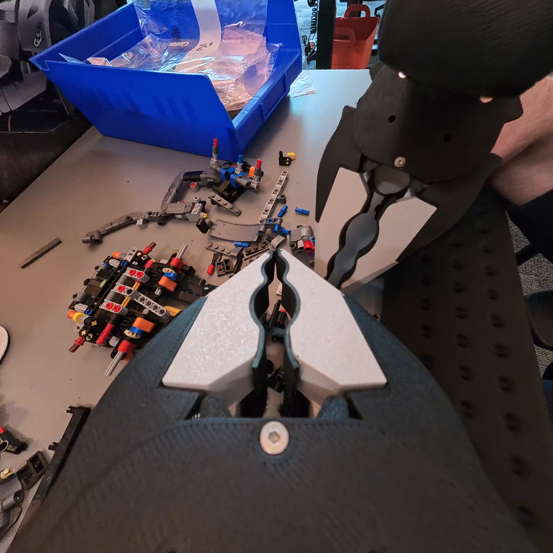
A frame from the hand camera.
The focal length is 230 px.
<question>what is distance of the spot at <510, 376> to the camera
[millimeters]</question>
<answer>150</answer>
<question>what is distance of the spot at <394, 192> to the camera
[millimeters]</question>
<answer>154</answer>
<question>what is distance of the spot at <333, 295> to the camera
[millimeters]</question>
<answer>95</answer>
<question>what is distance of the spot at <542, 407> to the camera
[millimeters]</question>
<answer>142</answer>
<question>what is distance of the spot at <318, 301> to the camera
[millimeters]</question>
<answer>92</answer>
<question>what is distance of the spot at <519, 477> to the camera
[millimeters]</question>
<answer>127</answer>
